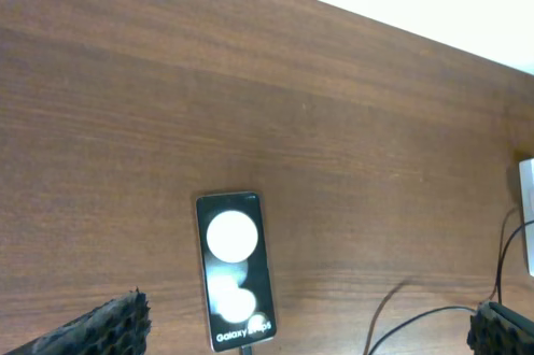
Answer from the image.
Prompt: The length of the small black glossy smartphone is what (millimetres)?
Response: 165

Prompt: How far is the small black glossy smartphone from me, looking through this camera (millimetres)?
Response: 379

Prompt: Can I get the width of the small black glossy smartphone (millimetres)?
Response: 71

